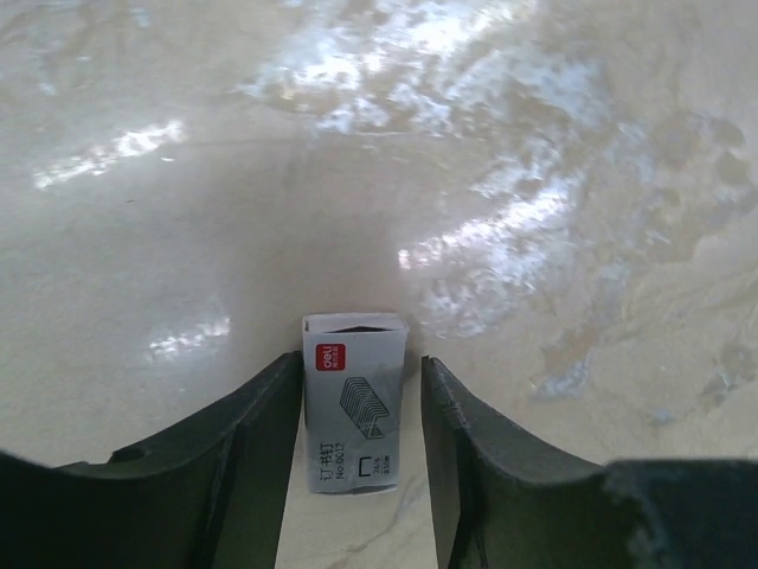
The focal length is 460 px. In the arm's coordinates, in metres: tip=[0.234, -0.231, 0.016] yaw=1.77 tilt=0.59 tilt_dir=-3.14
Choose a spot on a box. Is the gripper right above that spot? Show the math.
Box: at (353, 352)
Where the gripper would land: (361, 364)
Offset right in the picture ≈ -0.003 m
Offset up in the picture ≈ 0.009 m
Picture right, in the arm's axes = (cos(yaw), sin(yaw)) = (cos(1.77), sin(1.77)) = (-0.198, 0.980)
Picture up, in the arm's axes = (-sin(yaw), cos(yaw)) = (-0.980, -0.198)
Move = offset right × picture right + offset up × picture up = -0.003 × (-0.198, 0.980) + 0.009 × (-0.980, -0.198) = (-0.008, -0.005) m
New position = tip + move = (0.234, -0.231) + (-0.008, -0.005) = (0.226, -0.236) m
Length of the move = √((-0.008)² + (-0.005)²) = 0.009 m
Lined up (within 0.02 m)? 0.009 < 0.02, so yes
